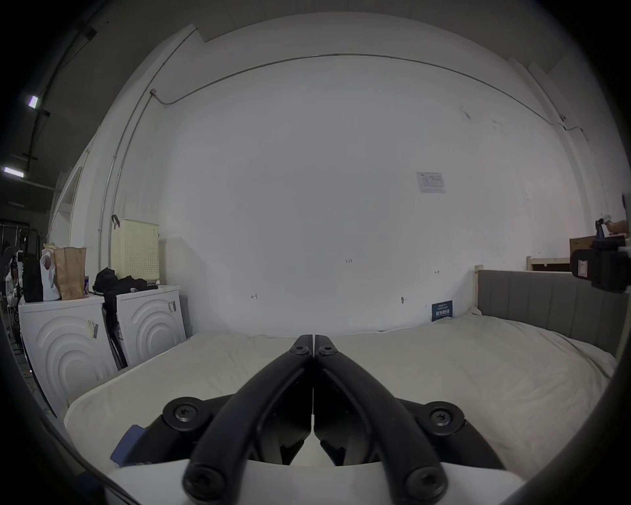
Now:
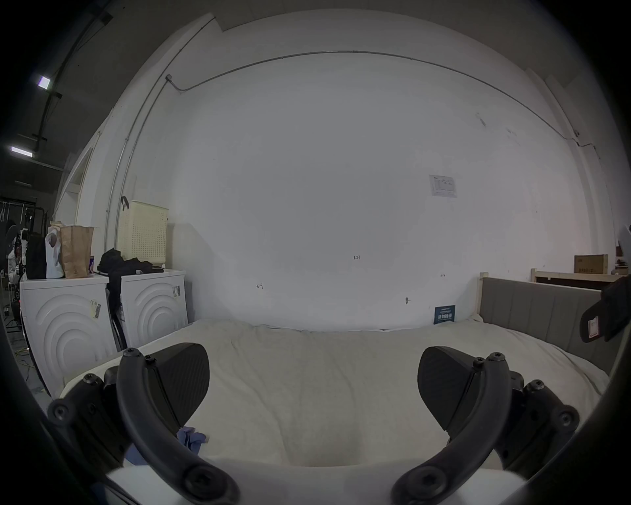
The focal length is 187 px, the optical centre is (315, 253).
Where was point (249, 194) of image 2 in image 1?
[237, 205]
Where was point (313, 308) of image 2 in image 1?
[308, 315]
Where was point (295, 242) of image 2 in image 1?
[286, 250]
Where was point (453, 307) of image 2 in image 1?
[450, 302]
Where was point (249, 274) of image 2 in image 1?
[243, 285]
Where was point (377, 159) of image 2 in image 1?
[362, 161]
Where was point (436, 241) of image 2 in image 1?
[428, 238]
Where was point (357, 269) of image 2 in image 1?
[350, 273]
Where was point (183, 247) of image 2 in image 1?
[176, 262]
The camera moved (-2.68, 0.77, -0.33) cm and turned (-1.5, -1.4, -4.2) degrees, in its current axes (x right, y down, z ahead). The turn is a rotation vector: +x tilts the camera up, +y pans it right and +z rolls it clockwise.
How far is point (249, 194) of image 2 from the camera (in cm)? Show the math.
Same point in image 1: (237, 205)
Lens distortion: small
Without the rotation = (237, 205) rotated by (1.5, 1.4, 4.2) degrees = (246, 195)
Shift in x = 246 − 249 = -3 px, too small to triangulate
Depth by eye ≈ 124.2 cm
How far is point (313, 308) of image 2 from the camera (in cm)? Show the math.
Same point in image 1: (308, 315)
Lens distortion: small
Without the rotation = (308, 315) rotated by (1.5, 1.4, 4.2) degrees = (308, 309)
Shift in x = 308 − 313 = -5 px, too small to triangulate
Depth by eye ≈ 115.8 cm
